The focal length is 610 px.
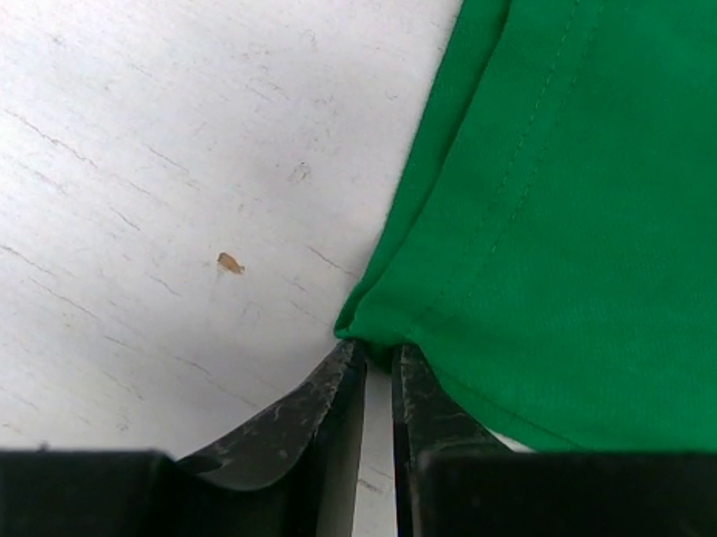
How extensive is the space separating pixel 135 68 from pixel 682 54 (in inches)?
5.01

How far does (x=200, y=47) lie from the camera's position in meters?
0.148

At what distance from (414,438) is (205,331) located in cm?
8.7

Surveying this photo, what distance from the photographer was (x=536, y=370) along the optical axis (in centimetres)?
14.7

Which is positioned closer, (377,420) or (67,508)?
(67,508)

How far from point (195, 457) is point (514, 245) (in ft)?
0.302

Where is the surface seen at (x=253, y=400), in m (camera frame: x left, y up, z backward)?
(0.027, -0.034, -0.159)

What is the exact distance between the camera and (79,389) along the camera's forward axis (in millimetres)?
166

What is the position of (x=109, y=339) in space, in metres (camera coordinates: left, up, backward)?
(0.065, -0.019, -0.162)

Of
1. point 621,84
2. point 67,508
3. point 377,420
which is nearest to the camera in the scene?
point 67,508

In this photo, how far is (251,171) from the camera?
15.0 centimetres

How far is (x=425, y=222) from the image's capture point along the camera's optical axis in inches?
5.70

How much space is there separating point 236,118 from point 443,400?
8.7 centimetres

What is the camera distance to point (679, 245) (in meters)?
0.138

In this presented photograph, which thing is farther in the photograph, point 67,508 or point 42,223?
point 42,223

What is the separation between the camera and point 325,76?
0.145 metres

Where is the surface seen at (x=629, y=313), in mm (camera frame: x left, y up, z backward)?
(-65, -11, -142)

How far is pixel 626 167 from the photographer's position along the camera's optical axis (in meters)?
0.137

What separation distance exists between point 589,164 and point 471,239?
0.105 feet

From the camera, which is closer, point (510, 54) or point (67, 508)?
point (67, 508)

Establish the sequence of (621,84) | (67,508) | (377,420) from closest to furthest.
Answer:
(67,508)
(621,84)
(377,420)

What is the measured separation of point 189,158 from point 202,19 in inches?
1.28

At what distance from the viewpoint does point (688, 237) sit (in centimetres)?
13.8
